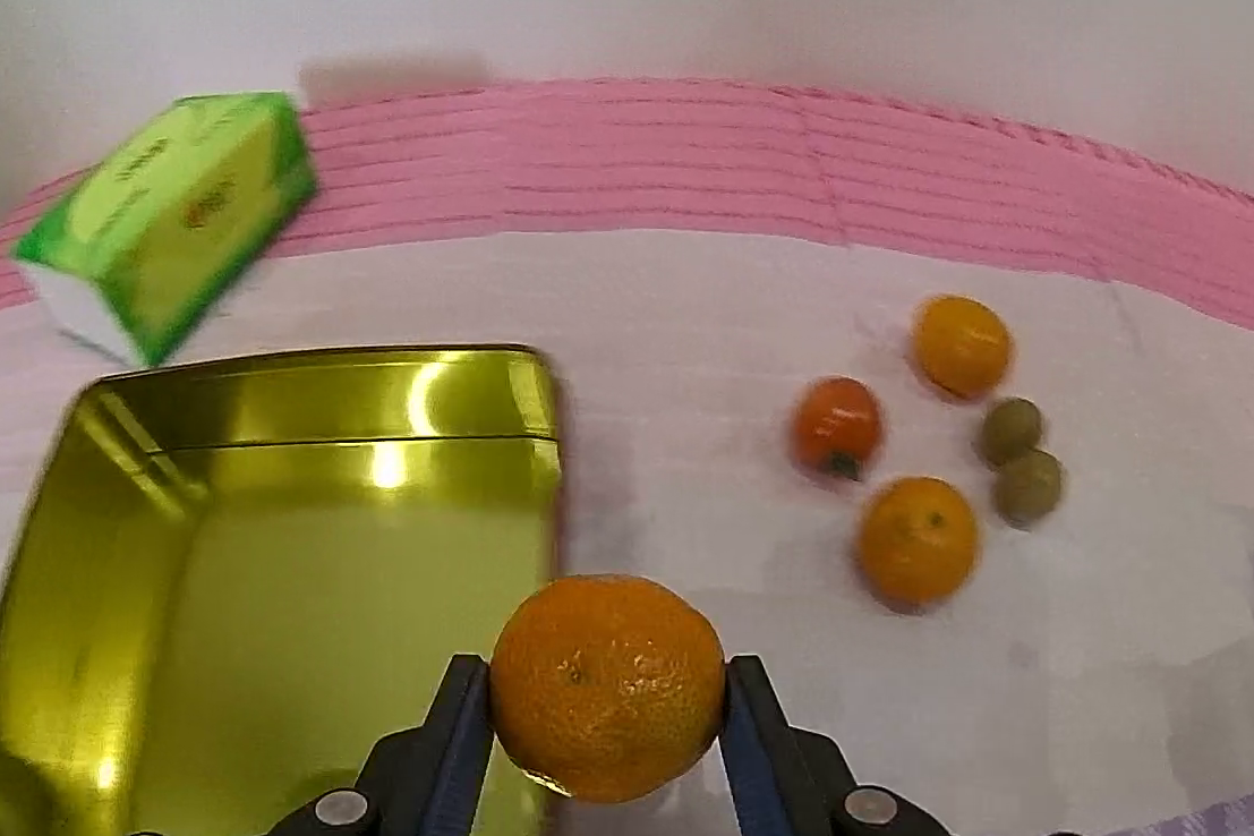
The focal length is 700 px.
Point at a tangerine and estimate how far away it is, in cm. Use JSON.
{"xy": [607, 687], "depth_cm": 10.5}
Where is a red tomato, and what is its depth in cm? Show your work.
Pixel: (836, 420)
Endpoints: (830, 479), (843, 377)
Span in the image = √((843 − 830)² + (479 − 377)²) = 103 px
Real span ≈ 3.2 cm
Distance from the camera = focal length × real span ÷ span in the image = 700 × 3.2 ÷ 103 = 21.7 cm
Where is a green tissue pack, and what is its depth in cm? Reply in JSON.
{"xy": [177, 220], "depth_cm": 23.7}
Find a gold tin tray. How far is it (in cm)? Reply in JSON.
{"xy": [273, 543], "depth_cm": 21.2}
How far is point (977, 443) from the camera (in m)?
0.23
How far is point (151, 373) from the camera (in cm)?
19.0
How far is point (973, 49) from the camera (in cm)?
31.1
